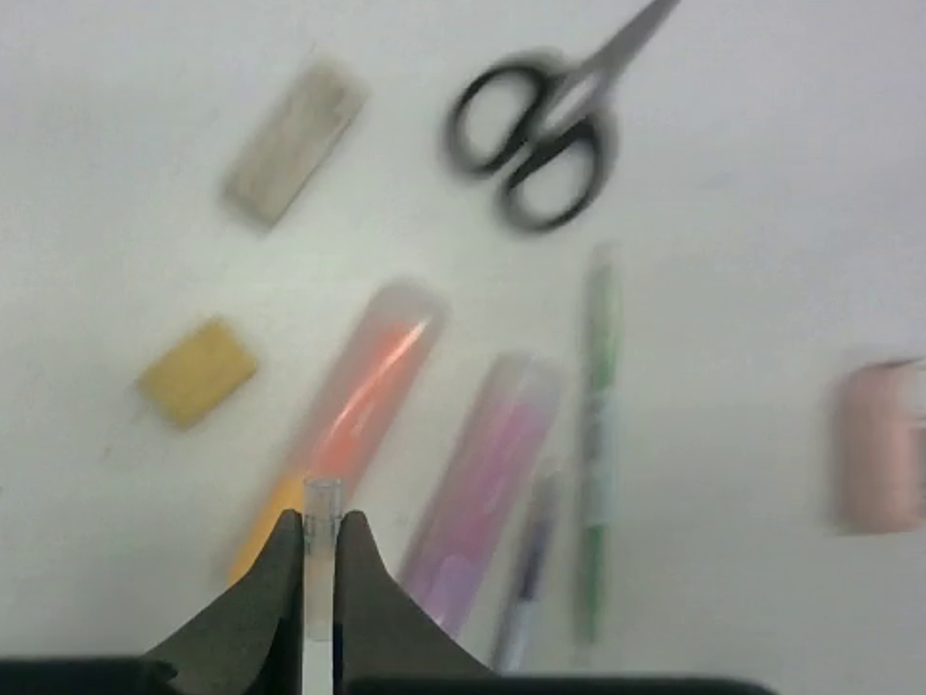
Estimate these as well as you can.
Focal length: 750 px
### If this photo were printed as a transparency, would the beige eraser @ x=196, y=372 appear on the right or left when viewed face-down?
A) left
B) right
B)

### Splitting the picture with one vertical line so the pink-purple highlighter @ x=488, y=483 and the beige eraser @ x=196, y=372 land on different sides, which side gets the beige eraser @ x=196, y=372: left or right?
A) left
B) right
A)

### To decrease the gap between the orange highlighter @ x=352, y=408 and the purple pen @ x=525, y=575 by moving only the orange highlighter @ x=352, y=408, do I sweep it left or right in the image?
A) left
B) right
B)

